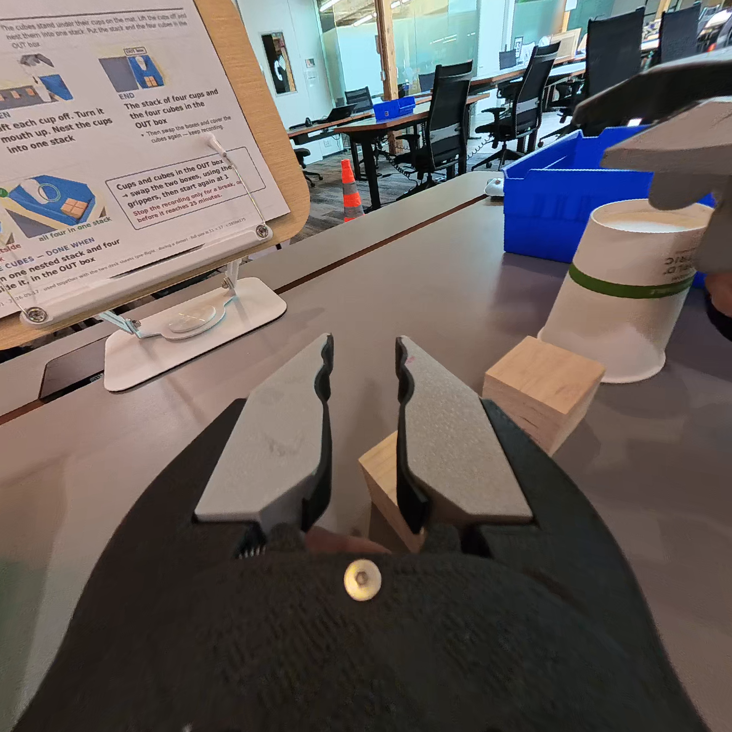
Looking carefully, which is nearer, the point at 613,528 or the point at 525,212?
the point at 613,528

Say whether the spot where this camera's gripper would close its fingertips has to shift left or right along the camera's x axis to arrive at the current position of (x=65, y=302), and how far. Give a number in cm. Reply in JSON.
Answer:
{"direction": "left", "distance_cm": 23.6}

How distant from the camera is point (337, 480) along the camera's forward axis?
8.50 inches

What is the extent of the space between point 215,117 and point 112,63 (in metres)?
0.08

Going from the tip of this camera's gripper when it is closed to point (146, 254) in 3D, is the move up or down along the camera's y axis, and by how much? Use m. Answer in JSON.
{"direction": "up", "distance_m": 0.084}

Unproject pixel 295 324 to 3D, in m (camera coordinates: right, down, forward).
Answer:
(-0.087, -0.052, 0.380)

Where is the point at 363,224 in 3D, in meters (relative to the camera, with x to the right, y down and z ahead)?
(-0.005, -0.286, 0.622)

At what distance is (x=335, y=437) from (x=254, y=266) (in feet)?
1.38

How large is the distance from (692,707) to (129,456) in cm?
33.7

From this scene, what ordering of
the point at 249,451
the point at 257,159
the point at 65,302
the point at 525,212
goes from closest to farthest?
the point at 249,451 < the point at 65,302 < the point at 257,159 < the point at 525,212

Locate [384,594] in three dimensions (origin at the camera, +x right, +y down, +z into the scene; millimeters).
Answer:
(3, 36, 48)

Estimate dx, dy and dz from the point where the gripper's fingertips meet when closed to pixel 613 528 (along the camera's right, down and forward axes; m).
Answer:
(0.134, 0.103, 0.014)

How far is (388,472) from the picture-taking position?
159 mm

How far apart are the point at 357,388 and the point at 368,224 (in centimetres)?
45.6

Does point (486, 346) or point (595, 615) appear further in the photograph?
point (486, 346)

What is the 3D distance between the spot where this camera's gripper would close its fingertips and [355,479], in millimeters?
112

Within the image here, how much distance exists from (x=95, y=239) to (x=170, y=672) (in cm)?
32.8

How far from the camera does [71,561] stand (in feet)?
0.67

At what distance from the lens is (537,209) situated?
0.36m

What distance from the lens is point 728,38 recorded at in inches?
154.20

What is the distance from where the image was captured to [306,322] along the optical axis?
38.0 cm

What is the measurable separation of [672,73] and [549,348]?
0.13m

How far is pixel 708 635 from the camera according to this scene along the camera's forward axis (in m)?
0.13

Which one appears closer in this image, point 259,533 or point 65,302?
point 259,533

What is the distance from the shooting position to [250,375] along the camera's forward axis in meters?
0.32

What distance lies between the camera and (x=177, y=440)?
0.27 metres

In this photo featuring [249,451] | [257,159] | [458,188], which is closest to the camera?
[249,451]
